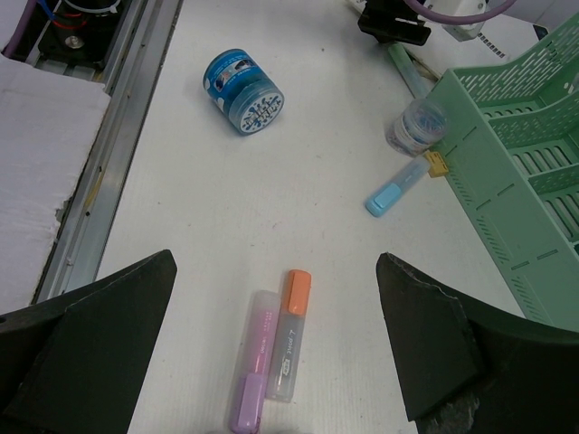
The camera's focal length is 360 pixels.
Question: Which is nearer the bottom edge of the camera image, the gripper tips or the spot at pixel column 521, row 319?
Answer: the spot at pixel column 521, row 319

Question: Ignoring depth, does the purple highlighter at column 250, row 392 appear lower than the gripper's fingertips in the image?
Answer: yes

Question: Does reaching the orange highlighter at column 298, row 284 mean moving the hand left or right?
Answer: right

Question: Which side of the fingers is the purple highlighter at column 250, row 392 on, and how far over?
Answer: left by 26 millimeters

